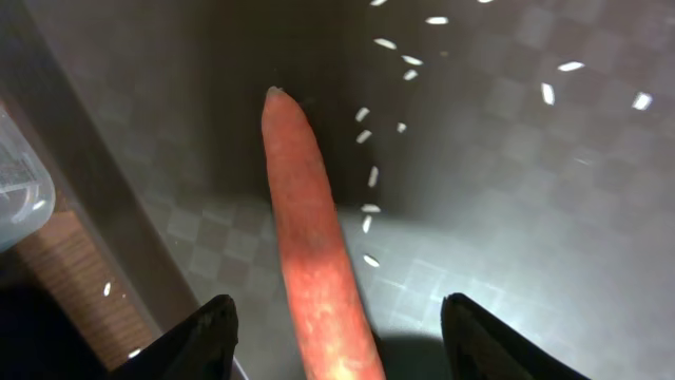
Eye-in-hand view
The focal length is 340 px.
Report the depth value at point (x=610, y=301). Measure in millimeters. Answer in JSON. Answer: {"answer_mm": 134}
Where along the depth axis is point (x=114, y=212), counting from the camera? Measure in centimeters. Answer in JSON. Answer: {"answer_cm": 14.1}
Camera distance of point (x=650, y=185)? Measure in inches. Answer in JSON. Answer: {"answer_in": 4.9}
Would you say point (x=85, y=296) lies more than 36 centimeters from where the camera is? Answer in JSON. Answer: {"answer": false}
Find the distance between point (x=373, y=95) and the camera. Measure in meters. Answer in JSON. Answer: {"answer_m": 0.124}
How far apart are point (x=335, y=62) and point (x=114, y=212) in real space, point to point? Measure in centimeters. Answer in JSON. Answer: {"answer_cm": 10.9}
